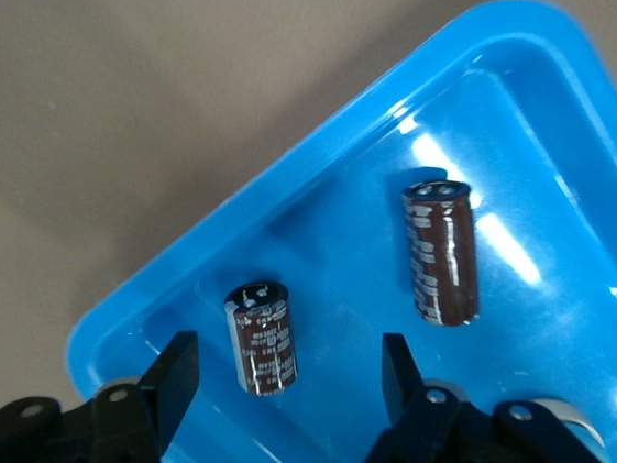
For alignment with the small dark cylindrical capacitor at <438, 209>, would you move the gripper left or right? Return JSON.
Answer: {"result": "right"}
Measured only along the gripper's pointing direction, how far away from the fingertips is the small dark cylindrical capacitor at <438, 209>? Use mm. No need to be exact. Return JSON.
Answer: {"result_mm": 15}
